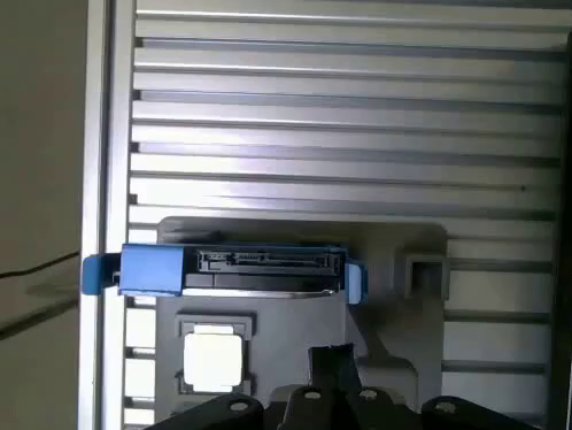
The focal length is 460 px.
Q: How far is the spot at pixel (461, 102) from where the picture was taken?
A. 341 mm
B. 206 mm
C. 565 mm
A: A.
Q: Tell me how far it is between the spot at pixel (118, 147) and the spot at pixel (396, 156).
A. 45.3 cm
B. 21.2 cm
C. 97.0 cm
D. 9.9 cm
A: B.
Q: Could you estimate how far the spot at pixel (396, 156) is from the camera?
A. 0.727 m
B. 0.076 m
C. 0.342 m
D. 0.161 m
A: C.
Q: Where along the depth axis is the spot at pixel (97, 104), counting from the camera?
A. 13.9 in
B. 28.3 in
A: A.
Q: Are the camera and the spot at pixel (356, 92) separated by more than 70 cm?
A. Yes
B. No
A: B.
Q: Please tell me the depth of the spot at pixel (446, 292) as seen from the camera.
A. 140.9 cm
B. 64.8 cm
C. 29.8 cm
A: C.
